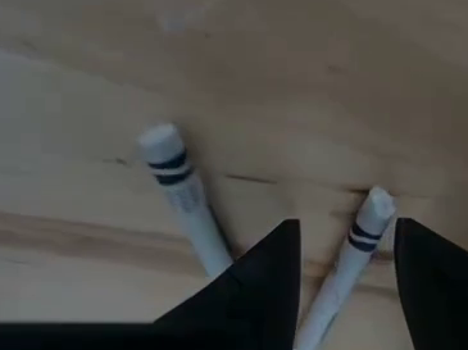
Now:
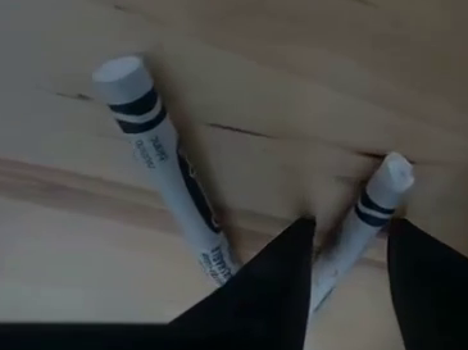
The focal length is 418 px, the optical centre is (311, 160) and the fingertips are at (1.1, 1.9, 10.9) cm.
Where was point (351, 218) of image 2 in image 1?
[346, 247]
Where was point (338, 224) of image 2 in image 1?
[336, 255]
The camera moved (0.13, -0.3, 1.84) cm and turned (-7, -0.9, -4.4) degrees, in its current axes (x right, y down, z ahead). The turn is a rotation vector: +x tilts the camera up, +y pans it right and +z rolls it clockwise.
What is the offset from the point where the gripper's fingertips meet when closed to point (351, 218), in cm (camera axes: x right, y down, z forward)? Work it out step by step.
Match in image 1: (346, 247)
Lens distortion: small
Corrected for the turn = (346, 247) rotated by (7, 0.9, 4.4) degrees = (347, 198)
Parallax in y = 198 - 218 = -20 px
Pixels from centre = 198 - 160 = 38 px
Depth = (focal length · move down - pixels from centre · move ahead) / parallax = (418 · (-0.3) - 38 · 1.84) / (-20) = (-125.4 - 69.92) / (-20) = -195.32 / (-20) = 9.8 cm
Right of the camera = (x - centre x) · depth / focal length = (351 - 311) · 9.8 / 418 = 0.9 cm
Down from the camera = (y - centre y) · depth / focal length = (218 - 160) · 9.8 / 418 = 1.4 cm
Offset = (right, down, depth) - fingertips = (0.9, 1.4, 9.8) - (1.1, 1.9, 10.9) = (-0.2, -0.5, -1.1) cm
Between the fingers? yes
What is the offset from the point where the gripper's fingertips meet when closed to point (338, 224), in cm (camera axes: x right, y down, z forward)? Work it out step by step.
Match in image 1: (336, 255)
Lens distortion: small
Corrected for the turn = (336, 255) rotated by (7, 0.9, 4.4) degrees = (337, 204)
Parallax in y = 204 - 224 = -20 px
Pixels from centre = 204 - 160 = 44 px
Depth = (focal length · move down - pixels from centre · move ahead) / parallax = (418 · (-0.3) - 44 · 1.84) / (-20) = (-125.4 - 80.96) / (-20) = -206.36 / (-20) = 10.3 cm
Right of the camera = (x - centre x) · depth / focal length = (338 - 311) · 10.3 / 418 = 0.7 cm
Down from the camera = (y - centre y) · depth / focal length = (224 - 160) · 10.3 / 418 = 1.6 cm
Offset = (right, down, depth) - fingertips = (0.7, 1.6, 10.3) - (1.1, 1.9, 10.9) = (-0.4, -0.3, -0.6) cm
Between the fingers? yes
